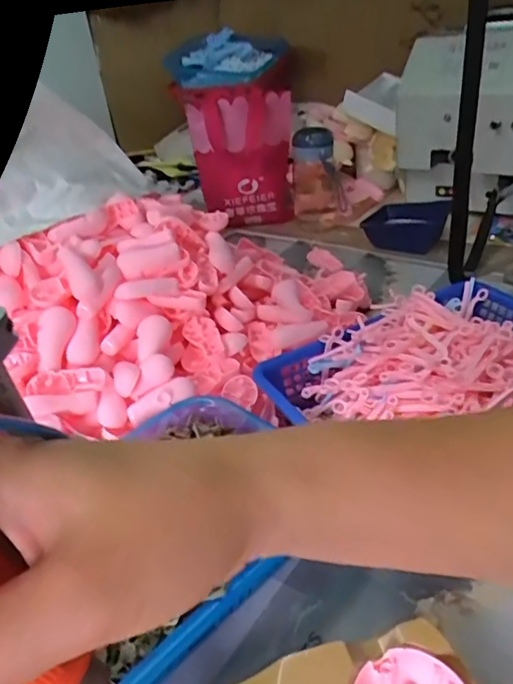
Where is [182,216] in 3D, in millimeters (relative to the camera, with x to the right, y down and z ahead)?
(-89, -151, 658)

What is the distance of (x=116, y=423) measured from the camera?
499 mm

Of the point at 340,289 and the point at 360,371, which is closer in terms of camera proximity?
the point at 360,371

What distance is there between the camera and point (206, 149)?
91.8cm

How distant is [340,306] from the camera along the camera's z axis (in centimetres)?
65.3

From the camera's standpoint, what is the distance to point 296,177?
947mm

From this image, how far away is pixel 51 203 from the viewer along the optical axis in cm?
59.6

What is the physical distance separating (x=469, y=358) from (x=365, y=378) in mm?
93

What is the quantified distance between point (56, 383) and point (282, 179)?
23.93 inches

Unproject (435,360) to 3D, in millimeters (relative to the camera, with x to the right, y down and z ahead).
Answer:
(154, 16, 472)

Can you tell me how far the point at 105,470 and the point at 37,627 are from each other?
0.04 meters

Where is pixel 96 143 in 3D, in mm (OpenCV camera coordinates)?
(-201, -250, 692)

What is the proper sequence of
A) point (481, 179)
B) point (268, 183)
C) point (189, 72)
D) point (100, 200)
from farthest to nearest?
point (189, 72)
point (268, 183)
point (481, 179)
point (100, 200)

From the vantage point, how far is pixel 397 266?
0.79m

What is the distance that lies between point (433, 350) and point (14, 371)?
37.2 centimetres

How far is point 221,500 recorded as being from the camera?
0.16 m

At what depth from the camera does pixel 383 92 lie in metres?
1.13

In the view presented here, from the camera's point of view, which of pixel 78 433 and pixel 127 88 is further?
pixel 127 88

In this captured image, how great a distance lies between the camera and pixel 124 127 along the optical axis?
1.26 meters

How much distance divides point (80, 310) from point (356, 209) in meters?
0.63

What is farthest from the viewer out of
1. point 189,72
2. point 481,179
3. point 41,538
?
point 189,72

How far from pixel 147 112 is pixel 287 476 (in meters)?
1.16

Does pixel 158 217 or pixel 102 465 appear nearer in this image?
pixel 102 465
